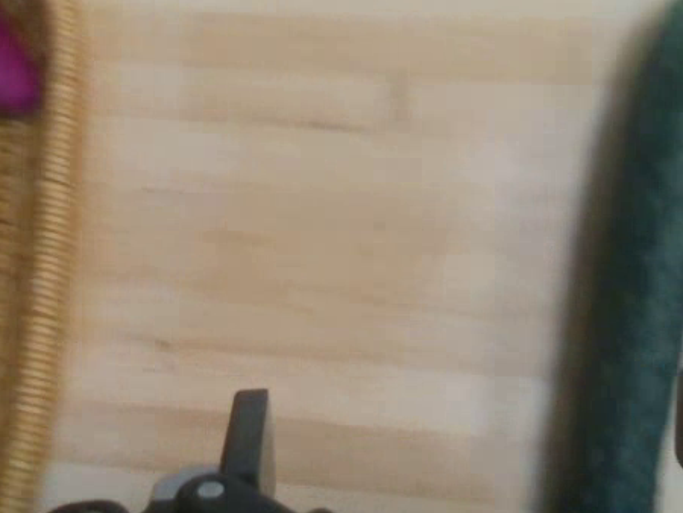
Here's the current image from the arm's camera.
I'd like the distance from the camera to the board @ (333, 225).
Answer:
About 36.9 cm.
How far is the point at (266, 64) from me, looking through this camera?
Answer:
About 38.2 cm.
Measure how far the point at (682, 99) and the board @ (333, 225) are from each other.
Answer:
About 13.7 cm.
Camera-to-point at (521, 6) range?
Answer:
About 38.4 cm.
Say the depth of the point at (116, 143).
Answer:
About 37.8 cm.
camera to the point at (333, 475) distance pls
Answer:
About 35.1 cm.
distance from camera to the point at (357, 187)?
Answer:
About 37.1 cm.
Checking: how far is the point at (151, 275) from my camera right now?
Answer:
About 36.7 cm.
